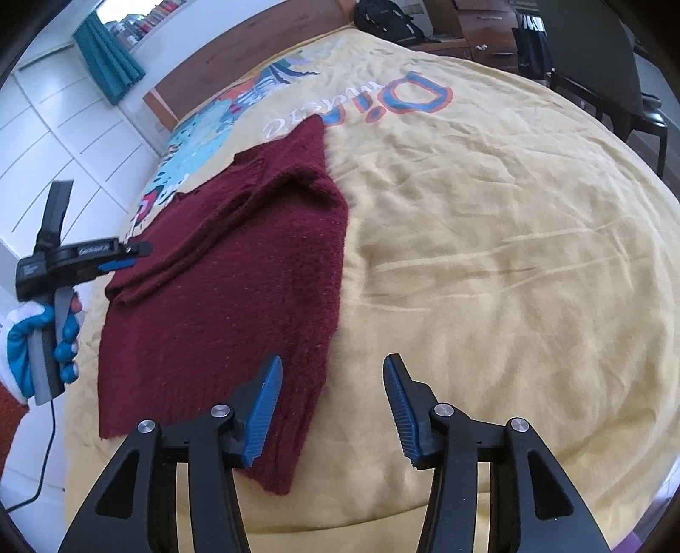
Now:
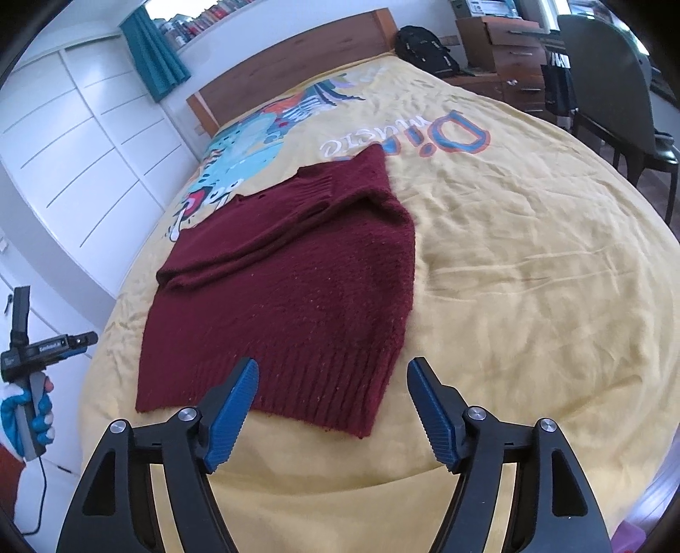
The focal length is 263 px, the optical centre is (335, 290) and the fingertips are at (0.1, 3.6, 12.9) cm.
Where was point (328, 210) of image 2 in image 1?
[250, 200]
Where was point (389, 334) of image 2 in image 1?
[302, 369]
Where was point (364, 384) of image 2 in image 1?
[276, 433]
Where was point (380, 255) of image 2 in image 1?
[300, 253]
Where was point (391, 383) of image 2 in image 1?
[313, 429]
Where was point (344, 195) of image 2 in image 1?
[267, 180]
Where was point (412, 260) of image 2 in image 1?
[337, 259]
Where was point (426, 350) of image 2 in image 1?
[358, 385]
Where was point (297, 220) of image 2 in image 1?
[219, 217]
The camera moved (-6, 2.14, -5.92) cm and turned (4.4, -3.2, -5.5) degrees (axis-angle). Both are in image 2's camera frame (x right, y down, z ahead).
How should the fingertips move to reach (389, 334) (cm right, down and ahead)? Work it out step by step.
Match in image 1: (302, 369)
Lens distortion: small
With the camera's turn undone = (302, 369) rotated by (-4.4, 3.2, 5.5) degrees = (308, 388)
Shift in x = 308 − 389 = -81 px
Pixels from centre = 308 − 335 = -27 px
Depth = (focal length × move right − pixels from centre × move ahead) ÷ shift = (263 × (-6) − (-27) × (-5.92)) ÷ (-81) = (-1578 − 159.84) ÷ (-81) = -1737.84 ÷ (-81) = 21.5 cm
Right of the camera ≈ 4.5 cm
Down from the camera ≈ 3.8 cm
From the fingertips = (right, down, depth) − fingertips = (4.5, 3.8, 21.5) − (0.1, 3.6, 12.9) = (4.4, 0.2, 8.6) cm
Would the fingertips close on that exact spot? no
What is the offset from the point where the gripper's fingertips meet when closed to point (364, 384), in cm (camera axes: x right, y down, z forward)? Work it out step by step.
Match in image 1: (276, 433)
Lens distortion: too large to triangulate
Estimated depth ≈ 20.0 cm
Right of the camera ≈ 2.3 cm
Down from the camera ≈ 7.5 cm
From the fingertips = (right, down, depth) − fingertips = (2.3, 7.5, 20.0) − (0.1, 3.6, 12.9) = (2.2, 3.9, 7.1) cm
Would the fingertips close on that exact spot? no
